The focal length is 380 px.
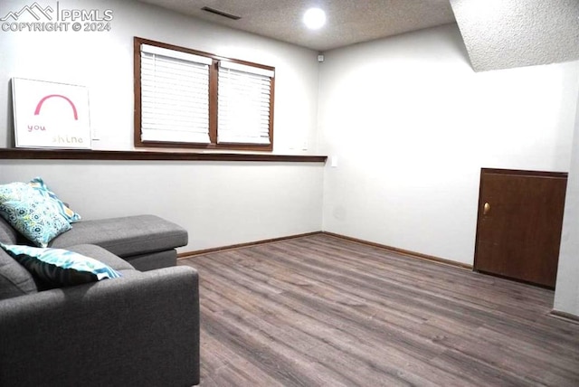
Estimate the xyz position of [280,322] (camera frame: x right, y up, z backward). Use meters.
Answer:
(-0.06, -0.85, -2.54)

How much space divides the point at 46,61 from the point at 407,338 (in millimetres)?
3420

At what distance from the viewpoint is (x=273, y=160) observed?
4.70 metres

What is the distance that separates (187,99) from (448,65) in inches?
106

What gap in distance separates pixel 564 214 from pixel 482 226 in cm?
105

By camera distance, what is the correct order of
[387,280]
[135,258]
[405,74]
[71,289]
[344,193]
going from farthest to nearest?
[344,193] > [405,74] > [387,280] > [135,258] > [71,289]

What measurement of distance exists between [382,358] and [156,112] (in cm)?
298

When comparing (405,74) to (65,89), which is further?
(405,74)

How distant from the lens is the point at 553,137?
3.29 meters

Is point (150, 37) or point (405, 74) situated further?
point (405, 74)

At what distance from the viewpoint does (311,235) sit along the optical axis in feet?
17.2

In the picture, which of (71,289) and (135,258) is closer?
(71,289)

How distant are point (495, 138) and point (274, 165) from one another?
240 cm

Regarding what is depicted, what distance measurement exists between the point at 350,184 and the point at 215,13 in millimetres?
2525

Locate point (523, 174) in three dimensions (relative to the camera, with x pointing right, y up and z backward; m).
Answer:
(2.11, 0.18, -3.47)

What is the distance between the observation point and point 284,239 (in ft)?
16.2

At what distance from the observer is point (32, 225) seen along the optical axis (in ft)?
7.98

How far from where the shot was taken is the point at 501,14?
3033 mm

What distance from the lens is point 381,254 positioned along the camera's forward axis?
4355mm

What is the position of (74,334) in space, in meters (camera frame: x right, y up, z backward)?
(-0.74, -0.49, -1.33)

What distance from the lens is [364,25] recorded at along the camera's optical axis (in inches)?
158

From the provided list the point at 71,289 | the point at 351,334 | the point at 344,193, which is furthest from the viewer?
the point at 344,193

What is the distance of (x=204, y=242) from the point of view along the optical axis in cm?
417
